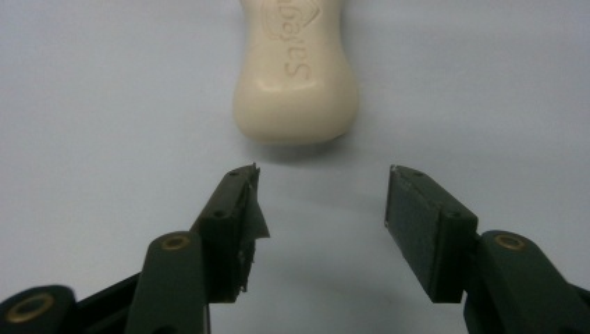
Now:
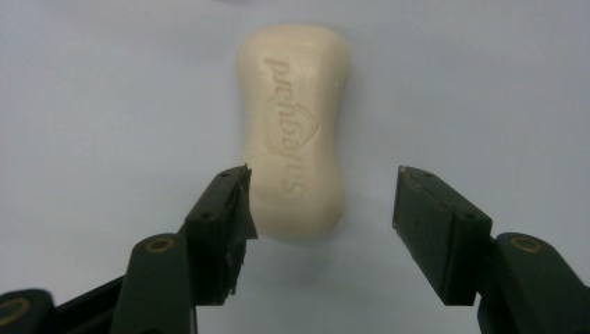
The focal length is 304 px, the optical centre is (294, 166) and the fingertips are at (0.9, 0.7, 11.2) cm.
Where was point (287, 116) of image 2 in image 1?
[286, 3]
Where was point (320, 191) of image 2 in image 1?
[328, 73]
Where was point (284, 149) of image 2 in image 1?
[284, 34]
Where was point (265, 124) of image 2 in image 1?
[263, 14]
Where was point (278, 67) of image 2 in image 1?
out of view
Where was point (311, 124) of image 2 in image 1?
[311, 7]
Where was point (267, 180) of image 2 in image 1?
[269, 65]
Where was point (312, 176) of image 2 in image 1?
[317, 57]
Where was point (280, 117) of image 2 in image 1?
[279, 4]
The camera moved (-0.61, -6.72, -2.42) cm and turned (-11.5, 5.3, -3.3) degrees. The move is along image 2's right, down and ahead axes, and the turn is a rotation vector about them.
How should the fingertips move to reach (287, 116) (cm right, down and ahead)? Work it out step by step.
Same point in image 1: (286, 3)
Lens distortion: small
Without the rotation = (286, 3) rotated by (11.5, -5.3, 3.3) degrees = (267, -89)
Shift in y = -89 - 116 = -205 px
Pixels from centre = -89 - 166 = -255 px
Depth = (focal length * move down - pixels from centre * move ahead) / shift = (304 * (-6.72) - (-255) * (-2.42)) / (-205) = (-2042.88 - 617.1) / (-205) = -2659.98 / (-205) = 13.0 cm
Right of the camera = (x - centre x) * depth / focal length = (287 - 294) * 13.0 / 304 = -0.3 cm
Down from the camera = (y - centre y) * depth / focal length = (116 - 166) * 13.0 / 304 = -2.1 cm
From the fingertips = (right, down, depth) - fingertips = (-0.3, -2.1, 13.0) - (0.9, 0.7, 11.2) = (-1.2, -2.8, 1.8) cm
Between the fingers? no
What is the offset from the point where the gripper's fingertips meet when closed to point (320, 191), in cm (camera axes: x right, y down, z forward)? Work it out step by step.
Same point in image 1: (328, 73)
Lens distortion: small
Without the rotation = (328, 73) rotated by (11.5, -5.3, 3.3) degrees = (309, 3)
Shift in y = 3 - 191 = -188 px
Pixels from centre = 3 - 166 = -163 px
Depth = (focal length * move down - pixels from centre * move ahead) / shift = (304 * (-6.72) - (-163) * (-2.42)) / (-188) = (-2042.88 - 394.46) / (-188) = -2437.34 / (-188) = 13.0 cm
Right of the camera = (x - centre x) * depth / focal length = (320 - 294) * 13.0 / 304 = 1.1 cm
Down from the camera = (y - centre y) * depth / focal length = (191 - 166) * 13.0 / 304 = 1.1 cm
From the fingertips = (right, down, depth) - fingertips = (1.1, 1.1, 13.0) - (0.9, 0.7, 11.2) = (0.2, 0.4, 1.8) cm
Between the fingers? maybe
